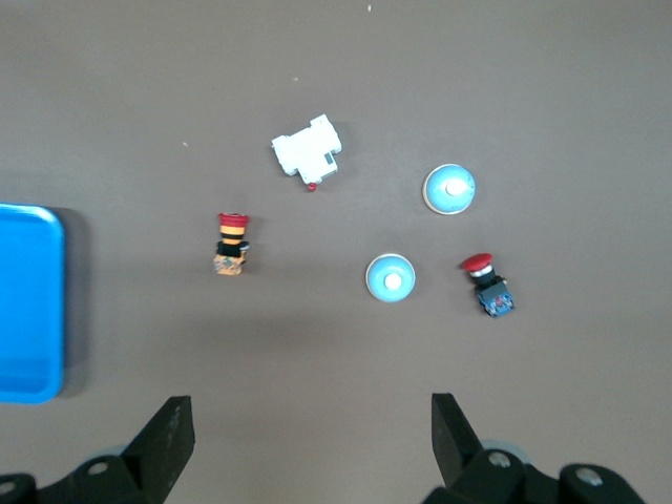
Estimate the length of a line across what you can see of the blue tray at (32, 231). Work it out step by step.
Actual size ≈ 25.9 cm
Edges: (32, 206), (32, 402)
Size in the image = 402 - 206 = 196 px
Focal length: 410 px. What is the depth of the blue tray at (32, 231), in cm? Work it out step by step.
Depth = focal length * actual size / size in the image = 410 * 25.9 / 196 = 54.2 cm
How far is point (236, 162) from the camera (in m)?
0.531
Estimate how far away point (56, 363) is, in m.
0.530
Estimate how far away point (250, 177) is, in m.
0.532
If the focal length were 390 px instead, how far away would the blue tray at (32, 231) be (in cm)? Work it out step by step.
Depth = focal length * actual size / size in the image = 390 * 25.9 / 196 = 51.5 cm
